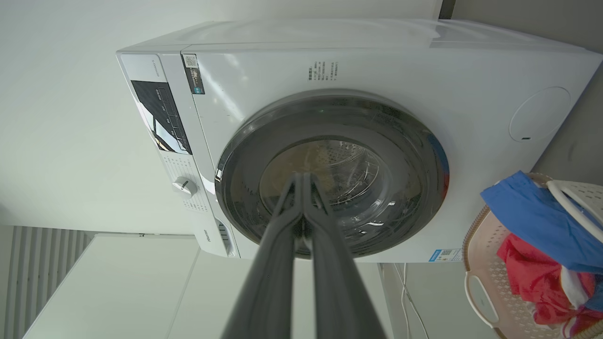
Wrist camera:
[request] What's the depth of point [175, 92] in this frame?
[reply] The depth is 407 millimetres.
[request] camera to the door at [362, 184] distance pls
[reply] It's about 570 millimetres away.
[request] Who's closer to the camera, point [73, 212] or point [358, 81]?
[reply] Going with point [358, 81].
[request] the depth at point [232, 178]?
[reply] It's roughly 471 millimetres from the lens.
[request] Depth to point [517, 183], please.
[reply] It's 359 millimetres away.
